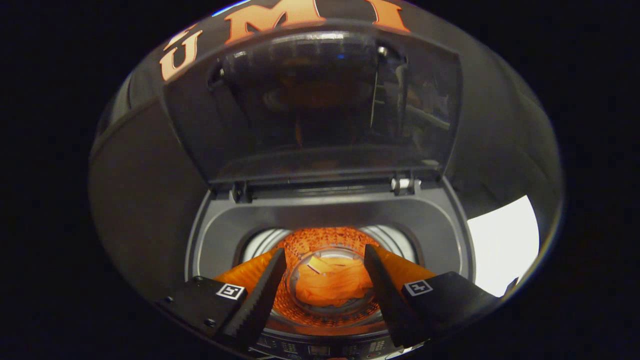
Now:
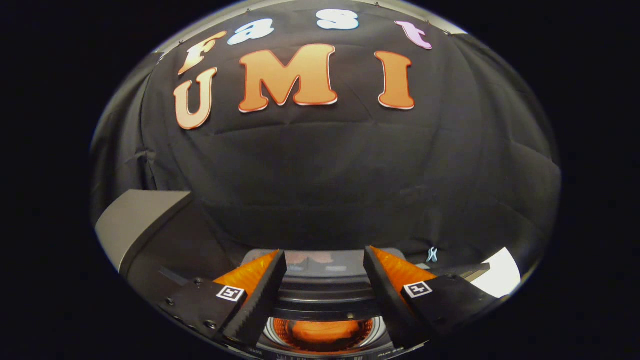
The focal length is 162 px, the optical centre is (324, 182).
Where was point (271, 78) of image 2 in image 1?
[256, 19]
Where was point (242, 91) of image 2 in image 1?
[229, 34]
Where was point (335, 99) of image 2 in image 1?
[325, 21]
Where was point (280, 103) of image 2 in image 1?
[266, 31]
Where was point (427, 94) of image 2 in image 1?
[421, 26]
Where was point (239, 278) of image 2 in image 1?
on the gripper
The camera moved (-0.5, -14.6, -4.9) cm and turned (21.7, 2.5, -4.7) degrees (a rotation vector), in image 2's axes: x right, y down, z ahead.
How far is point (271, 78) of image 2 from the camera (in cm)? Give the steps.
Same point in image 1: (256, 19)
Lens distortion: too large to triangulate
Estimated depth ≈ 44.0 cm
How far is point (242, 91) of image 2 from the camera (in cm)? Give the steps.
Same point in image 1: (229, 34)
Lens distortion: too large to triangulate
Estimated depth ≈ 45.6 cm
